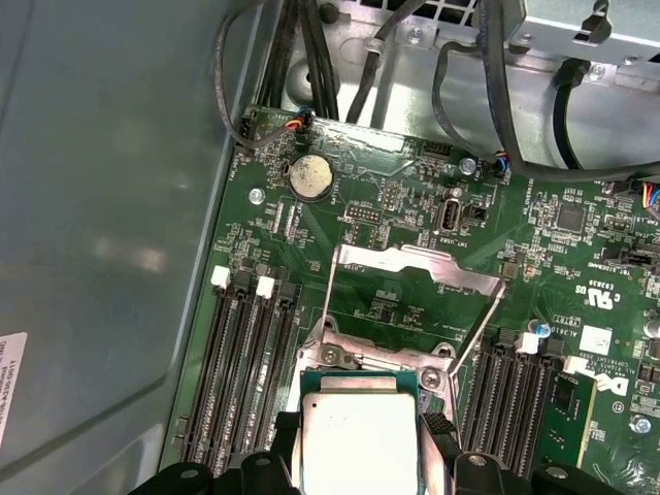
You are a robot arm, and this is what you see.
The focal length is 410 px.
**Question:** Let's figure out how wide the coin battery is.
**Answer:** Around 0.021 m

